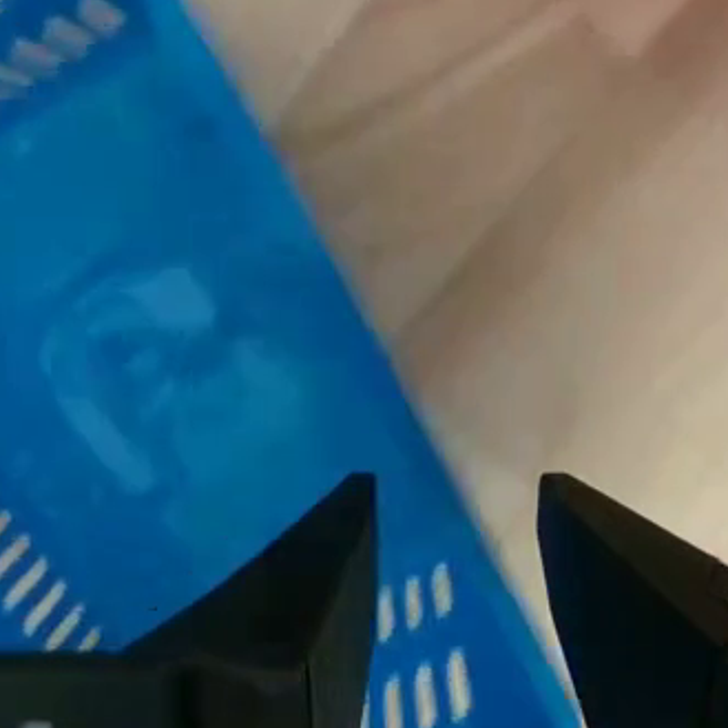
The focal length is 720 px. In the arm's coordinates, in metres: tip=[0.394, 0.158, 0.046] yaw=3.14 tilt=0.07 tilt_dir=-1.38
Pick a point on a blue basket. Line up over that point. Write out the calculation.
Blue basket: pixel (47, 386)
Where the gripper would land: (453, 392)
Offset right in the image ~ -0.092 m
Offset up in the image ~ 0.001 m
Image right, in the arm's axes = (cos(yaw), sin(yaw)) = (cos(3.14), sin(3.14)) = (-1.000, 0.002)
Image up, in the arm's axes = (-sin(yaw), cos(yaw)) = (-0.002, -1.000)
Move = offset right * image right + offset up * image up = -0.092 * (-1.000, 0.002) + 0.001 * (-0.002, -1.000) = (0.092, -0.001) m
Target = tip + move = (0.394, 0.158) + (0.092, -0.001) = (0.486, 0.157) m
Distance to move = sqrt(0.092**2 + (-0.001)**2) = 0.092 m
Lined up to begin with (within 0.02 m)? 0.092 >= 0.02, so no
